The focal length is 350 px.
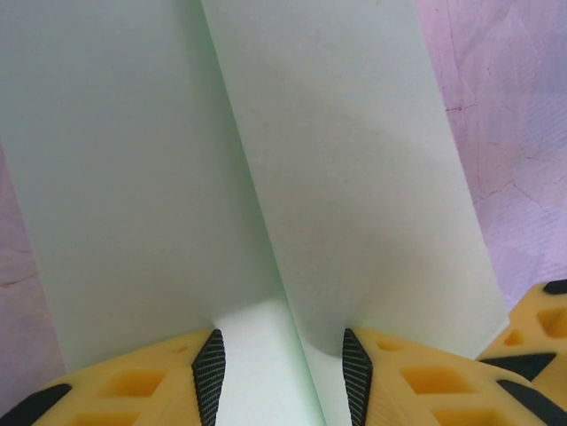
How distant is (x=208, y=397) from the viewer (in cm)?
7.9

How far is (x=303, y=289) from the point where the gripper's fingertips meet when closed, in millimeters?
17

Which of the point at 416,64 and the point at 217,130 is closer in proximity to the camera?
the point at 217,130

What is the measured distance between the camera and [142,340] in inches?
3.13

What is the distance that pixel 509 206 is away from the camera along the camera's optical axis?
199 millimetres

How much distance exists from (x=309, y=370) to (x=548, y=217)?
242 mm

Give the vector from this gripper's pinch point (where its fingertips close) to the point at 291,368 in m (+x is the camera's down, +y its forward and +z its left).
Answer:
(0.017, 0.024, -0.003)

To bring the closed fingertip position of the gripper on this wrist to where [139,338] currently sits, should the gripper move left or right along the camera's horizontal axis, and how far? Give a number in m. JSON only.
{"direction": "left", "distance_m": 0.033}

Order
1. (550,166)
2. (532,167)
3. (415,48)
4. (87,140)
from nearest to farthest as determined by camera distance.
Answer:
(87,140)
(415,48)
(532,167)
(550,166)

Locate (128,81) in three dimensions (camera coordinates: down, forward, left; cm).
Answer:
(-2.4, 6.3, 2.7)

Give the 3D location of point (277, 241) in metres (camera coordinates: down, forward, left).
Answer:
(0.008, 0.095, 0.000)

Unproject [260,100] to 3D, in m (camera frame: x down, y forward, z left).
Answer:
(-0.026, 0.081, 0.004)

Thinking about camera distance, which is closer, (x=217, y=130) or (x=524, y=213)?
(x=217, y=130)

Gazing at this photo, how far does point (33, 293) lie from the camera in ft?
0.21

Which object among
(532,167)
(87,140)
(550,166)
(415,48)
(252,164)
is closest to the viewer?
(87,140)

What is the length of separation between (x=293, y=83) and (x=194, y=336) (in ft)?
0.21

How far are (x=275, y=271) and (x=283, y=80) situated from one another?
0.05m

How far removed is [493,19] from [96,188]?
0.15 metres

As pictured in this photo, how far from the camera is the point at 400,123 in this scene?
10.5 centimetres

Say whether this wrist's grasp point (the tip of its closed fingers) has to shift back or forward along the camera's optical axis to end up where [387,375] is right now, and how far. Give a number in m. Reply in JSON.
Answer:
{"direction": "back", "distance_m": 0.029}

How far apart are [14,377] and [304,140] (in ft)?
0.26

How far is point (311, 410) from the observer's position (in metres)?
0.13

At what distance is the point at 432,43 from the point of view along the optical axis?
0.11m

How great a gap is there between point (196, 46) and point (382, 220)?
70 millimetres

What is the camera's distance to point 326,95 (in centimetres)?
8.9

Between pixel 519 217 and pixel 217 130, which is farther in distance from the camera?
pixel 519 217

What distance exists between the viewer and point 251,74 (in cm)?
7.7
